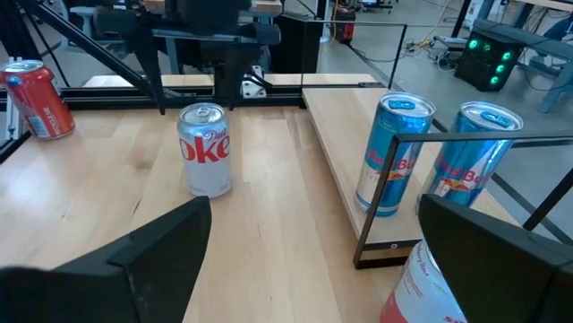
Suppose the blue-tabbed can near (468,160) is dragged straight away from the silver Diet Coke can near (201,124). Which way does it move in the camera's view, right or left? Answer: right
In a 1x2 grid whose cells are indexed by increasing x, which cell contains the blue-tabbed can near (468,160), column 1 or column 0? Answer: column 1
